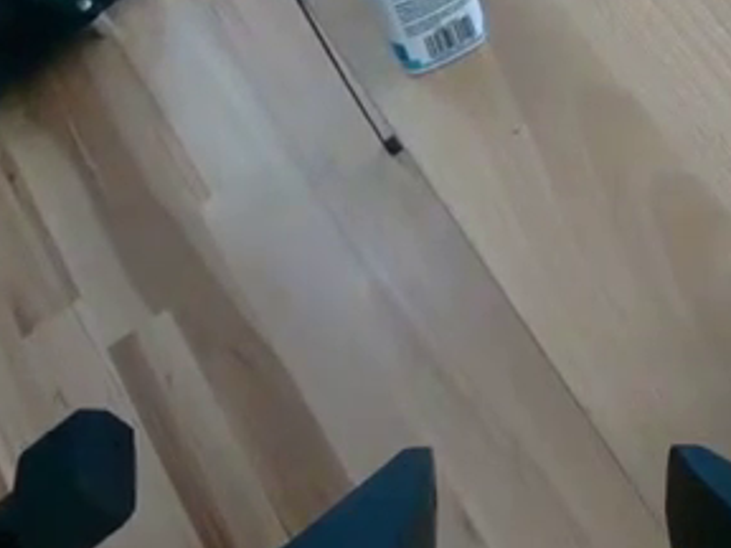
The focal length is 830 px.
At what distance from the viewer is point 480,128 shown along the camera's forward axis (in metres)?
0.309

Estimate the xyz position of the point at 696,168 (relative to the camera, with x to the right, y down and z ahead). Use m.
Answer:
(0.116, -0.037, 0.277)

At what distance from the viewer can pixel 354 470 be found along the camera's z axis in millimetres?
432

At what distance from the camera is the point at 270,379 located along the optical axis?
46.5 centimetres

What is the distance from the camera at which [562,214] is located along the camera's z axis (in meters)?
0.287

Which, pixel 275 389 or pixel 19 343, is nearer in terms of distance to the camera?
pixel 275 389

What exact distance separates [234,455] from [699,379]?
0.911ft

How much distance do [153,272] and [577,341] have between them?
1.018 feet

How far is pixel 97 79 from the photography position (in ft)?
1.884

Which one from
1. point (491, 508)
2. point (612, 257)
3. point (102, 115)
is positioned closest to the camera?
point (612, 257)

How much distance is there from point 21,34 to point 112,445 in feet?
1.173

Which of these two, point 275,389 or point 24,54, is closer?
point 275,389

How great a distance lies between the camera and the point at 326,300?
1.542ft

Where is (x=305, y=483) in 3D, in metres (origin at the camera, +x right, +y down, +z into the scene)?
(-0.030, 0.111, 0.438)

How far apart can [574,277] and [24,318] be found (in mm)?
374

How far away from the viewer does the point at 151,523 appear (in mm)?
458

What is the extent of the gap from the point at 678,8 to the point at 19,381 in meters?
0.419

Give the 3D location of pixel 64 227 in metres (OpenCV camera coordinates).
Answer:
(-0.183, -0.027, 0.543)

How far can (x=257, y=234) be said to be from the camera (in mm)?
498

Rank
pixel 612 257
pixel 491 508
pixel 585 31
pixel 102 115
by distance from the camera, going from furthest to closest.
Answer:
1. pixel 102 115
2. pixel 491 508
3. pixel 585 31
4. pixel 612 257

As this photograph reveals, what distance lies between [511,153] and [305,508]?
23.0cm

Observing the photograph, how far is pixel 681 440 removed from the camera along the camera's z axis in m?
0.250

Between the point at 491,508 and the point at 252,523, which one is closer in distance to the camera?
the point at 491,508
